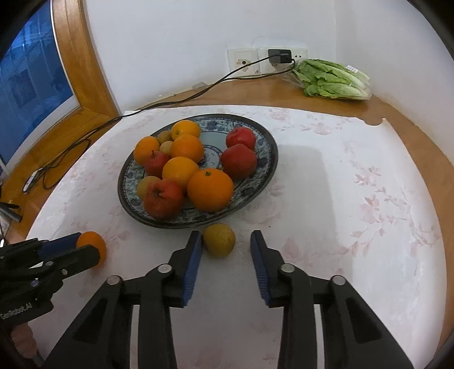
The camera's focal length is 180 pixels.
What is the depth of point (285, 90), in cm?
33.3
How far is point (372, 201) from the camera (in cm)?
12.6
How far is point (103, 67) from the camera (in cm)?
27.5
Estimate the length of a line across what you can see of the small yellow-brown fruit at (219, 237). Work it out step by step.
True size ≈ 2.5 cm
Edges: (216, 223), (223, 257)
Size in the image = sqrt((223 - 216)^2 + (257 - 223)^2) = 35 px
